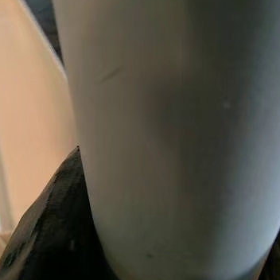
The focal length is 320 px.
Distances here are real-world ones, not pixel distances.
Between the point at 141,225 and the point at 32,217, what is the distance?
0.076 feet

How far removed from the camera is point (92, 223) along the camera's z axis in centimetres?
6.4

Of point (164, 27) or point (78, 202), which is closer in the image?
point (164, 27)

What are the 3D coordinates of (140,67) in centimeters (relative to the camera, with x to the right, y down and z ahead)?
(0.0, -1.1, 4.6)

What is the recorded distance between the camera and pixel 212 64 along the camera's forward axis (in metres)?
0.044

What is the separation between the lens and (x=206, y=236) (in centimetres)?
5.3

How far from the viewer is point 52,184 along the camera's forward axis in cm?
7.0

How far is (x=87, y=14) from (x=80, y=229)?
0.038m

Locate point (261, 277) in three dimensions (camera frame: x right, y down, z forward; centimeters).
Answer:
(2.5, 2.8, 6.7)

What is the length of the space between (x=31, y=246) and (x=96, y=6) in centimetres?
4.2

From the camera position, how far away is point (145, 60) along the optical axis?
4.5 cm

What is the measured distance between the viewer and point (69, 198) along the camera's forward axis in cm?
6.5

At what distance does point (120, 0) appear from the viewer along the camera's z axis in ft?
0.138

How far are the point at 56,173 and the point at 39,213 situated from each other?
0.011 m

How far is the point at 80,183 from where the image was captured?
0.069 metres

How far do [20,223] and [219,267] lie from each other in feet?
0.128

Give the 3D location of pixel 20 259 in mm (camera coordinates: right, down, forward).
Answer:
(-21, 21, 58)

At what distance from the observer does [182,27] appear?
0.136ft
